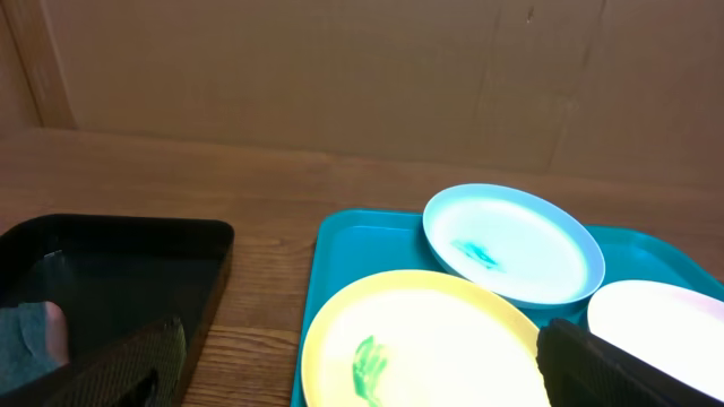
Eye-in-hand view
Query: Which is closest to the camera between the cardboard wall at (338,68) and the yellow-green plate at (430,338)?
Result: the yellow-green plate
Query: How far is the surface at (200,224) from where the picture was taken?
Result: 34.5cm
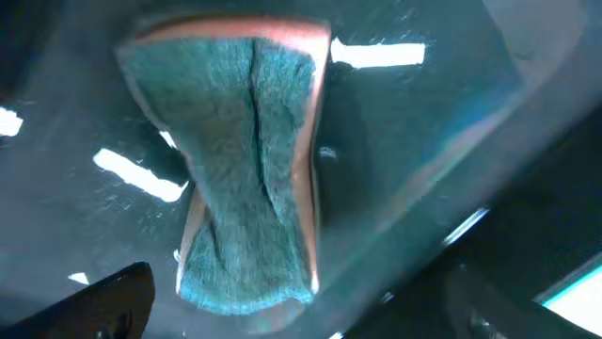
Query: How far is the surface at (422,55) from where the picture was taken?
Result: 10.0cm
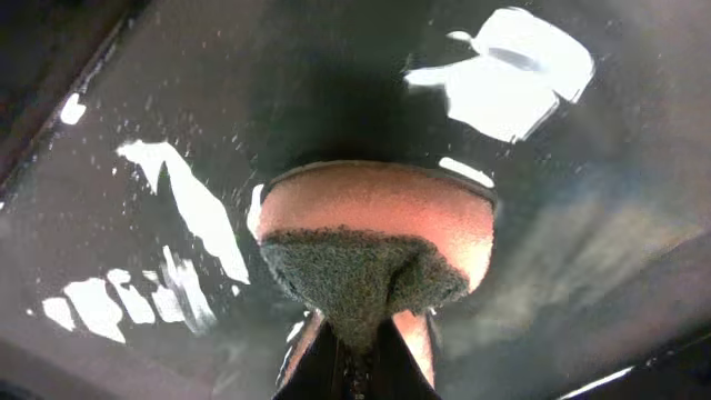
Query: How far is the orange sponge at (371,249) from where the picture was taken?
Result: 7.7cm
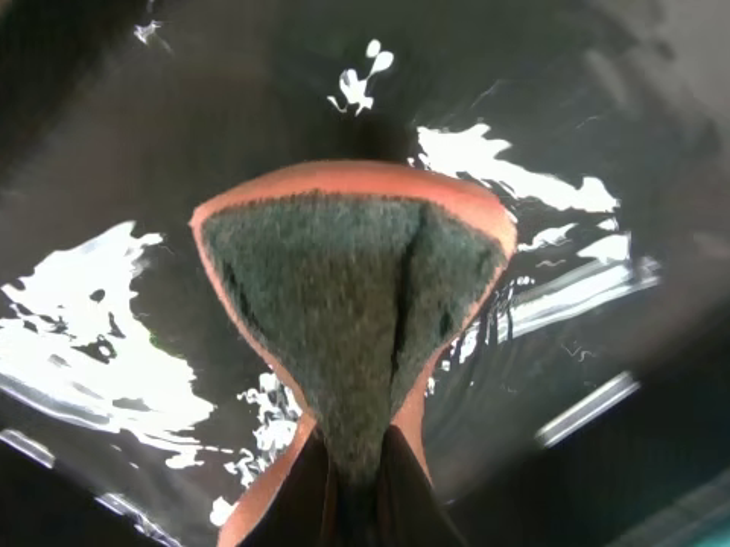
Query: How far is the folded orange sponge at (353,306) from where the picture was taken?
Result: 8.2cm
